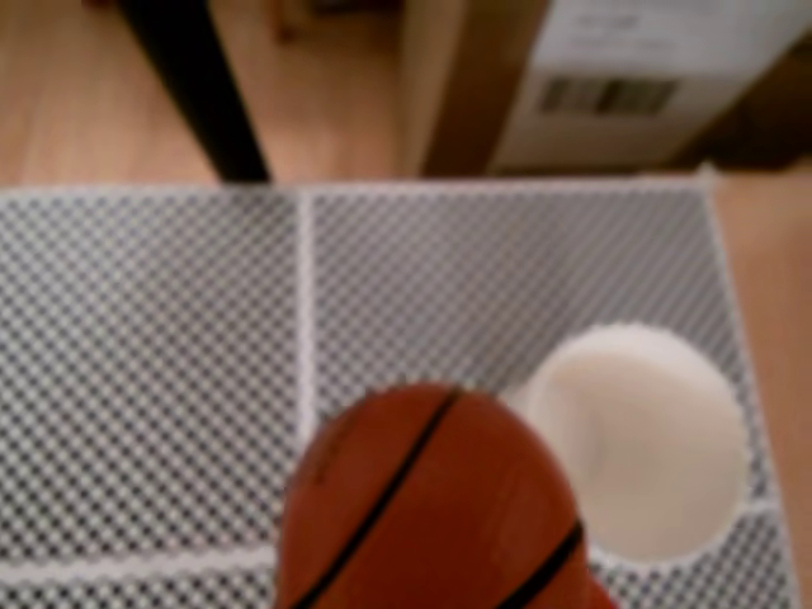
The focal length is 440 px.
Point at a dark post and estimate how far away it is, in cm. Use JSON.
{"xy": [193, 38], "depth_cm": 18.3}
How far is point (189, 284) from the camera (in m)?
0.249
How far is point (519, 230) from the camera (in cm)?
27.7
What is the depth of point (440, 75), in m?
0.391
